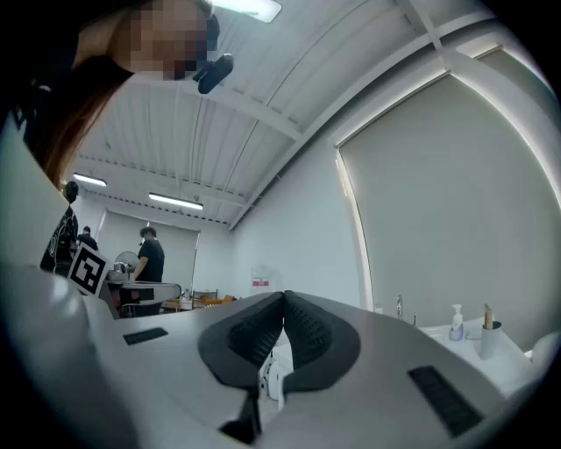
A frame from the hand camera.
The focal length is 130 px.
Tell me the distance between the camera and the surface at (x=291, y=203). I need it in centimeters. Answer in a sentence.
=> The image puts the surface at (x=291, y=203) at a depth of 177.4 cm.
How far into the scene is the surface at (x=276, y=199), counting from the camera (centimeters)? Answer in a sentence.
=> The camera sees the surface at (x=276, y=199) at a depth of 218.7 cm.
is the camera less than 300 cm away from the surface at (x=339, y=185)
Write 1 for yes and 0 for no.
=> 1
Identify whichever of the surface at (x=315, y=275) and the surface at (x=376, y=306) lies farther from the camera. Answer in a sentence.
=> Of the surface at (x=315, y=275) and the surface at (x=376, y=306), the one with the larger depth is the surface at (x=315, y=275).
